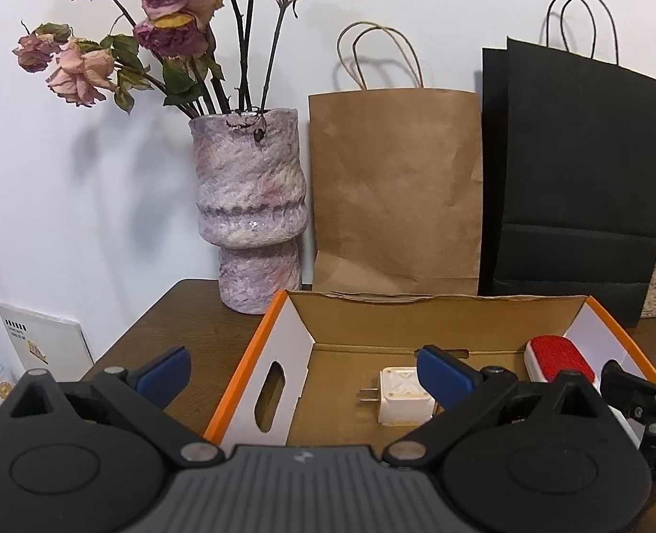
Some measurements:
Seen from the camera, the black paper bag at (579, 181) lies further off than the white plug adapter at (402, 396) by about 5.4 centimetres.
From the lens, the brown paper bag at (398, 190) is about 38.8 centimetres away.
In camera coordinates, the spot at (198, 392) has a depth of 30.1 centimetres.
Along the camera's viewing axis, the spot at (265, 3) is 37.1 centimetres out.
